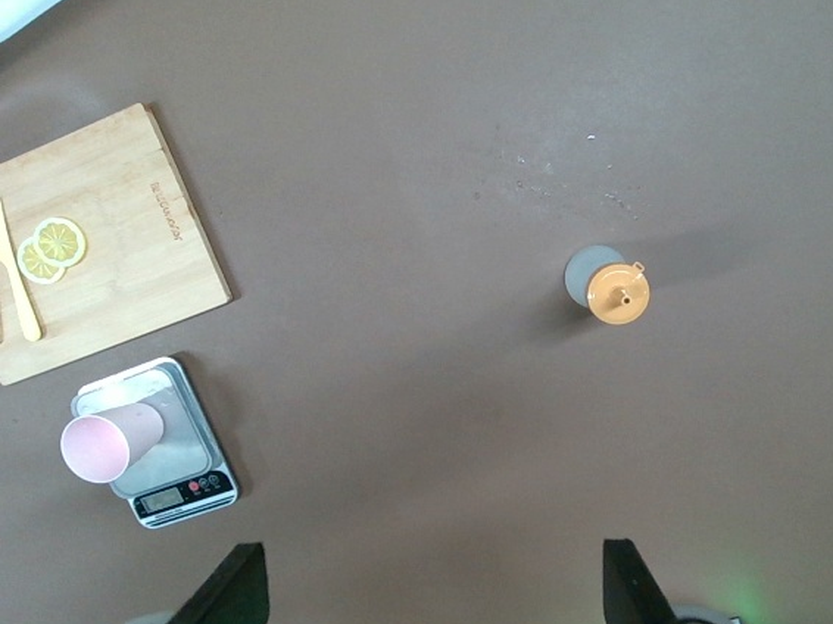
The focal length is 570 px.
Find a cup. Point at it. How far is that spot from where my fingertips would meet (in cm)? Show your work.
Where the fingertips would meet: pixel (436, 548), depth ≈ 16.4 cm
Cup: pixel (103, 442), depth ≈ 60.2 cm
Ahead = object depth − fingertip depth = 60.2 − 16.4 = 43.8 cm
Right of the fingertips ≈ -38.5 cm
Down from the fingertips ≈ 4.9 cm
Straight-line distance = √(ahead² + right² + down²) = √(43.8² + (-38.5)² + 4.9²) = 58.5 cm
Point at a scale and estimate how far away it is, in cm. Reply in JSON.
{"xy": [181, 481], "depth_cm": 71.6}
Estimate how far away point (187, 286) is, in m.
0.675
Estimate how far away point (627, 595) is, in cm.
12.3
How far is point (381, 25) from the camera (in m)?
0.612
